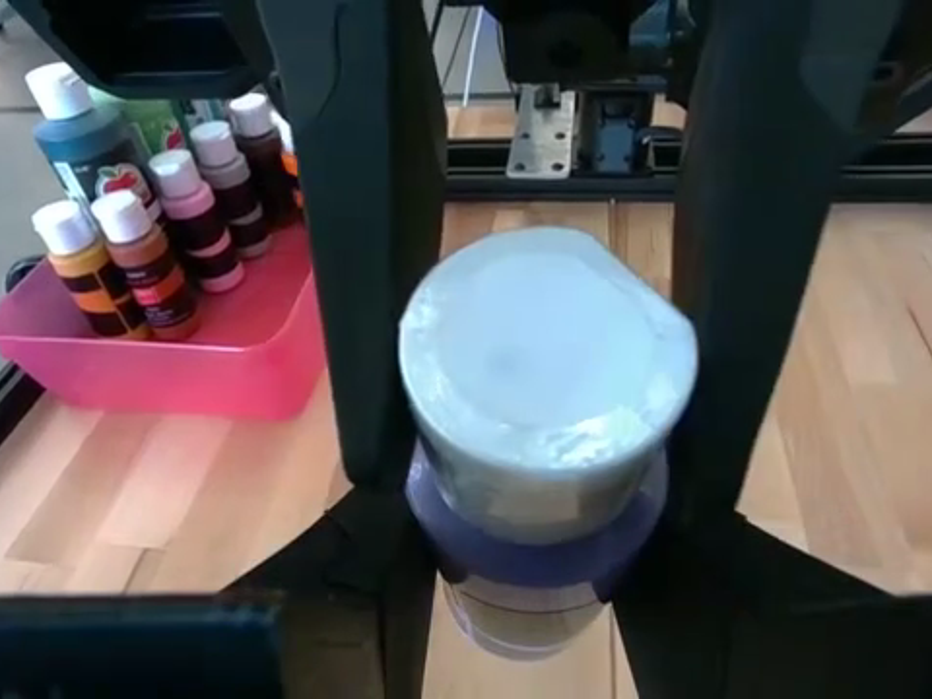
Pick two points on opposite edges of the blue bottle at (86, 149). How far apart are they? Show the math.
Physical span ≈ 4.9 cm
Endpoints: (55, 168), (128, 125)
Apparent span = √((128 - 55)² + (168 - 125)²) = 85 px
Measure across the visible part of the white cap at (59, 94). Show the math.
Physical span ≈ 2.9 cm
Endpoints: (50, 65), (67, 117)
Apparent span = √((67 - 50)² + (117 - 65)²) = 55 px
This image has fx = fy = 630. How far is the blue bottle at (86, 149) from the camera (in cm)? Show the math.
Distance from the camera = focal length × physical span / apparent span = 630 × 4.9 / 85 = 36.3 cm
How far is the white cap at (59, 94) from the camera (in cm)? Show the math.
Distance from the camera = focal length × physical span / apparent span = 630 × 2.9 / 55 = 33.2 cm
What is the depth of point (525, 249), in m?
0.062
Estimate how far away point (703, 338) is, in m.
0.061
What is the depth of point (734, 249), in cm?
6.0
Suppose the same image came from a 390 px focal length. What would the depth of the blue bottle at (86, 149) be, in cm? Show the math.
Distance from the camera = focal length × physical span / apparent span = 390 × 4.9 / 85 = 22.5 cm
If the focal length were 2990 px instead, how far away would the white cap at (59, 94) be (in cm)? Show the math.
Distance from the camera = focal length × physical span / apparent span = 2990 × 2.9 / 55 = 157.7 cm
